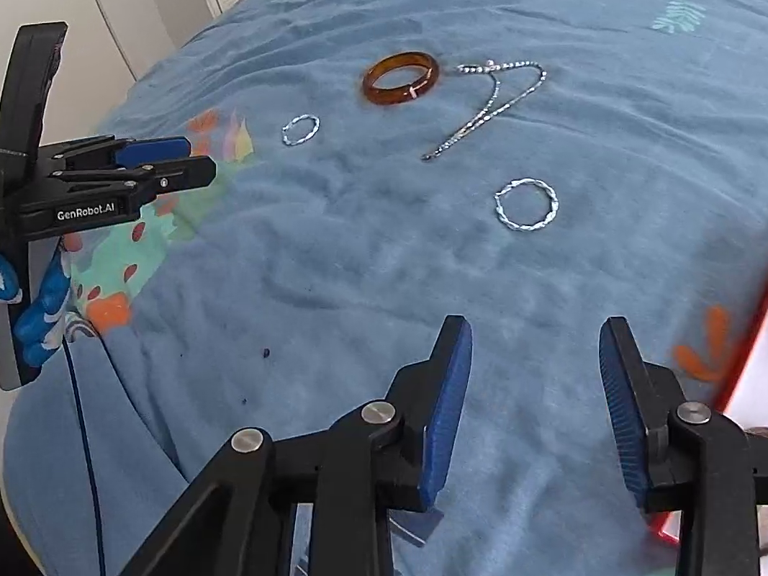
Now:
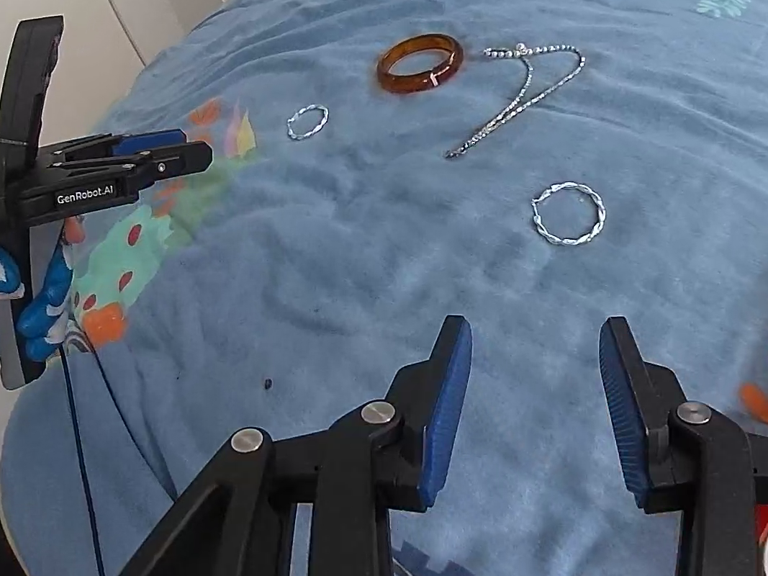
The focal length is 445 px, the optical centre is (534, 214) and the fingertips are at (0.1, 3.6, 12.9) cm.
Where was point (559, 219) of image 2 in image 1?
[517, 210]
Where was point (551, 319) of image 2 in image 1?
[510, 291]
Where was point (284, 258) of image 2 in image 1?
[280, 247]
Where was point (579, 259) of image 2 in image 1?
[534, 242]
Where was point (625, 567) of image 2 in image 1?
[576, 507]
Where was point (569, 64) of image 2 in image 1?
[532, 78]
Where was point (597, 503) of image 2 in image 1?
[550, 448]
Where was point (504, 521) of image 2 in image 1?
[469, 463]
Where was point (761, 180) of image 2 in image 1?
[698, 175]
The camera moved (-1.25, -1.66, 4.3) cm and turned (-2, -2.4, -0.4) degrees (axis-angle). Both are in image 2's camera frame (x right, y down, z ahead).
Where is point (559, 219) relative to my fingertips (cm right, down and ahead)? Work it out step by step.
Same point in image 1: (517, 210)
Lens distortion: small
Corrected for the turn = (517, 210) rotated by (2, 2.4, 0.4) degrees = (536, 194)
Parallax in y = 194 - 219 = -25 px
Pixels from centre = 194 - 214 = -20 px
Depth = (focal length * move down - pixels from centre * move ahead) / parallax = (445 * (-1.66) - (-20) * 4.3) / (-25) = (-738.7 - (-86)) / (-25) = -652.7 / (-25) = 26.1 cm
Right of the camera = (x - centre x) * depth / focal length = (559 - 534) * 26.1 / 445 = 1.5 cm
Down from the camera = (y - centre y) * depth / focal length = (219 - 214) * 26.1 / 445 = 0.3 cm
From the fingertips = (right, down, depth) - fingertips = (1.5, 0.3, 26.1) - (0.1, 3.6, 12.9) = (1.4, -3.3, 13.2) cm
Between the fingers? no
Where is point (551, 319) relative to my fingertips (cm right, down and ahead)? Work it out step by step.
Same point in image 1: (510, 291)
Lens distortion: small
Corrected for the turn = (510, 291) rotated by (2, 2.4, 0.4) degrees = (528, 275)
Parallax in y = 275 - 319 = -44 px
Pixels from centre = 275 - 214 = 61 px
Depth = (focal length * move down - pixels from centre * move ahead) / parallax = (445 * (-1.66) - 61 * 4.3) / (-44) = (-738.7 - 262.3) / (-44) = -1001 / (-44) = 22.8 cm
Right of the camera = (x - centre x) * depth / focal length = (551 - 534) * 22.8 / 445 = 0.9 cm
Down from the camera = (y - centre y) * depth / focal length = (319 - 214) * 22.8 / 445 = 5.4 cm
From the fingertips = (right, down, depth) - fingertips = (0.9, 5.4, 22.8) - (0.1, 3.6, 12.9) = (0.8, 1.8, 9.9) cm
Between the fingers? no
